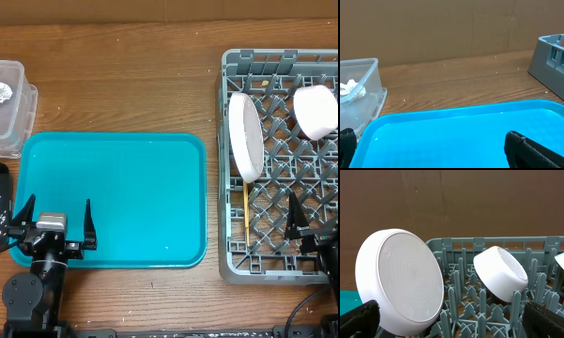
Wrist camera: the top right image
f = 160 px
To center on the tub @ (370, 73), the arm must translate left.
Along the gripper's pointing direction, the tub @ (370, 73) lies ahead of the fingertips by 23.1 centimetres.
